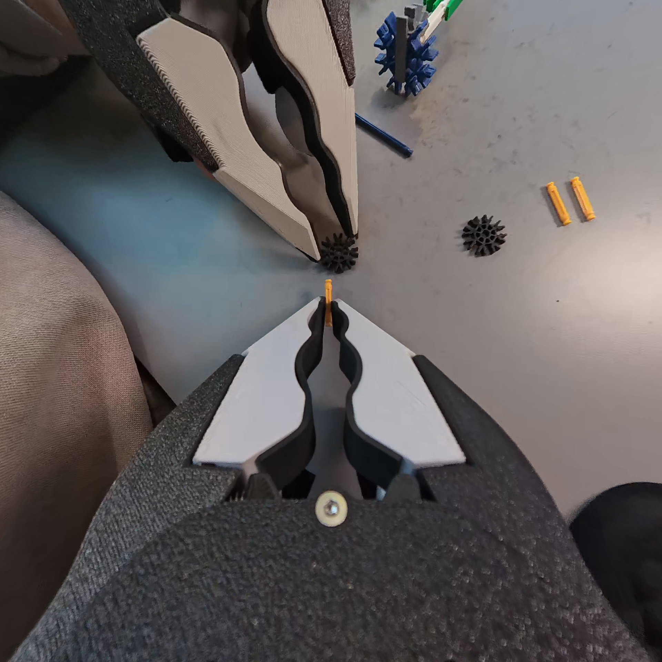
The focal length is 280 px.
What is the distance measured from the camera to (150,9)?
0.281 feet

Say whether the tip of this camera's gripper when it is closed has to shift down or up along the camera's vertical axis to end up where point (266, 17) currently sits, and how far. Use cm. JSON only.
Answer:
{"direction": "up", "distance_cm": 9.8}

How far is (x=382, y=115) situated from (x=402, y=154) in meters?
0.03

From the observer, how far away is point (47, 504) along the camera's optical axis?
10.7 cm

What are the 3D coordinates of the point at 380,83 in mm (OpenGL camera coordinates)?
(31, 157, -176)

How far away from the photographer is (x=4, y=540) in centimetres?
9.3

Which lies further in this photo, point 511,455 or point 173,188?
point 173,188

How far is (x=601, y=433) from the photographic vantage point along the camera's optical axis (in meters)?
0.14

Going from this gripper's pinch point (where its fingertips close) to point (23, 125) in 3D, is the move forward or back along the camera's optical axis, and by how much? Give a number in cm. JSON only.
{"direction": "forward", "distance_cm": 4.0}

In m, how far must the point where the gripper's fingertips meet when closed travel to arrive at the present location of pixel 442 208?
0.09

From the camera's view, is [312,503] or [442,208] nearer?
[312,503]

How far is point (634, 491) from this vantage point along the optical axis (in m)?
0.13

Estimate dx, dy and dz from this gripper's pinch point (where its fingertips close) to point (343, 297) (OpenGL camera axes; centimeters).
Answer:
(0.7, 0.5, -0.8)

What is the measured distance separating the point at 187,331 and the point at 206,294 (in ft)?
0.08

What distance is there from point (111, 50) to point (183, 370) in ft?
0.44

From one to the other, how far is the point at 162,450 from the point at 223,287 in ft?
0.39

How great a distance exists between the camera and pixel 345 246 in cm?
16.1

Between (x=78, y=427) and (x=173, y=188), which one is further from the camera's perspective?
(x=173, y=188)

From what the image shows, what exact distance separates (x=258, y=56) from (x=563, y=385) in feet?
0.69

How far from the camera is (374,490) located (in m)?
0.14

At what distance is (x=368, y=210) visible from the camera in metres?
0.17

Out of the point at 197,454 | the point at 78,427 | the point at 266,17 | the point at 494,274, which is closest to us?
the point at 197,454

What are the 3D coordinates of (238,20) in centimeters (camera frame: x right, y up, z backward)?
(-3.9, 13.2, -11.8)

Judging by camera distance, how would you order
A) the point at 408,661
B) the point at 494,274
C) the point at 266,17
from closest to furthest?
the point at 408,661
the point at 266,17
the point at 494,274

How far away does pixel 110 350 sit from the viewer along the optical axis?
14.3cm

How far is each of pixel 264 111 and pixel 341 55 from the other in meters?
0.09

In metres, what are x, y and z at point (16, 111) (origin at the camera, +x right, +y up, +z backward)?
(-0.212, 0.148, -0.187)
